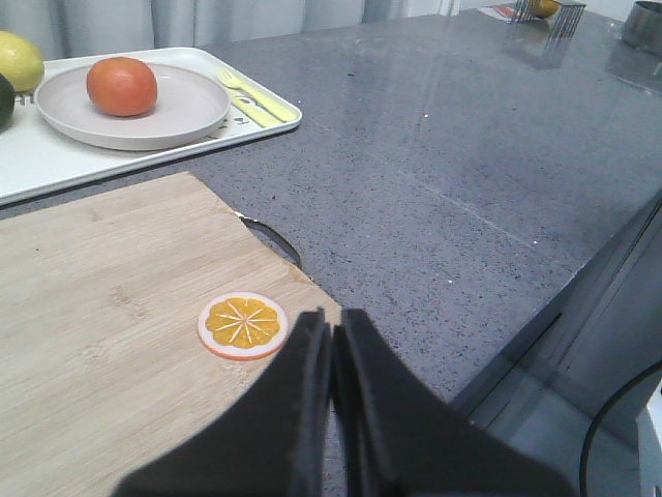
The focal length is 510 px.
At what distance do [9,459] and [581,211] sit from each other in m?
0.54

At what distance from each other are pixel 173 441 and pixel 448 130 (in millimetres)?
532

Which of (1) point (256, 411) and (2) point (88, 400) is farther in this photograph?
(2) point (88, 400)

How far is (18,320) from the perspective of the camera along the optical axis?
0.31 metres

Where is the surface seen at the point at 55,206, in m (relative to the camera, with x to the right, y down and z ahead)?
(-0.219, -0.015, 0.406)

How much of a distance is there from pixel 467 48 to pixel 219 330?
2.901 ft

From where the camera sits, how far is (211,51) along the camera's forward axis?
791 mm

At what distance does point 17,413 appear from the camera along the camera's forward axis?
0.27 meters

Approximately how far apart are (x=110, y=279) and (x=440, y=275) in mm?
259

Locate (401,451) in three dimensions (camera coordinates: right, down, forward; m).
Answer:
(0.009, 0.029, 0.065)

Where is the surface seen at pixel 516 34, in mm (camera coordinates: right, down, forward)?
(424, -438, 1174)

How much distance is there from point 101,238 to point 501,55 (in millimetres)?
878

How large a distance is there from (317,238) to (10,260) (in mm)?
230

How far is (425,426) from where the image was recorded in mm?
72

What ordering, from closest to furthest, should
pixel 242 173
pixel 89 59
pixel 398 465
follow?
1. pixel 398 465
2. pixel 242 173
3. pixel 89 59

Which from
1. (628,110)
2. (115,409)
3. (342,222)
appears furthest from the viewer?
(628,110)

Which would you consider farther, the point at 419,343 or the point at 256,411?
the point at 419,343

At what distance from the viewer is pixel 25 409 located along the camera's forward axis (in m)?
0.27

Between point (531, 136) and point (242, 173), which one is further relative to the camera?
point (531, 136)

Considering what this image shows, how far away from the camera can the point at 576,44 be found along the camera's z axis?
1.19m

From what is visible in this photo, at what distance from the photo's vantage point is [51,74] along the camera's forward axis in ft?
2.03

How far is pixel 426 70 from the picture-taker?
2.855 feet

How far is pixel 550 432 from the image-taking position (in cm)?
116.0
